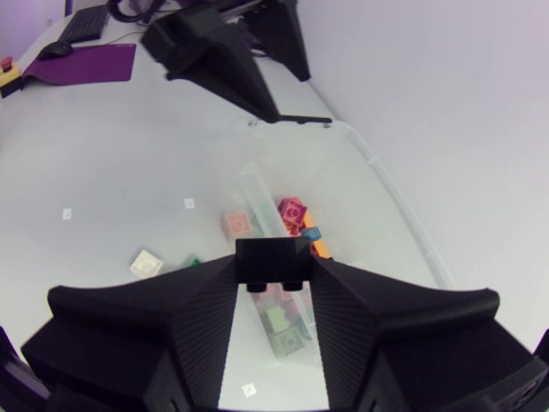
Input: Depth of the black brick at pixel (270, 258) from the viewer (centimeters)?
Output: It's 10.2 centimeters away.
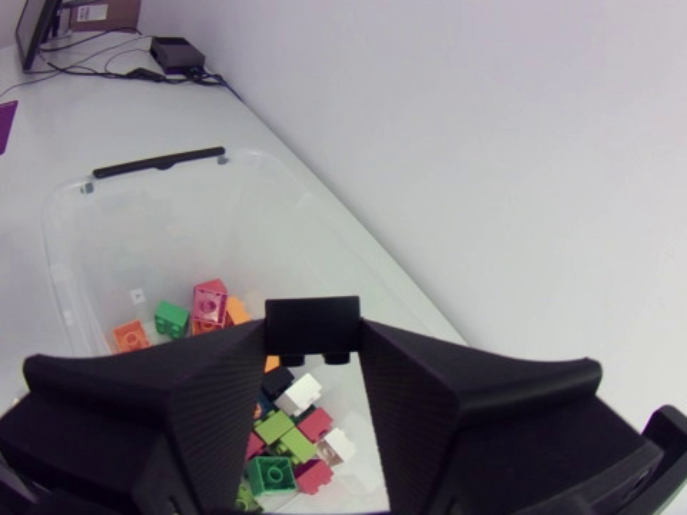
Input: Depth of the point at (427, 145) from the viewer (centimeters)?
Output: It's 45.3 centimeters away.
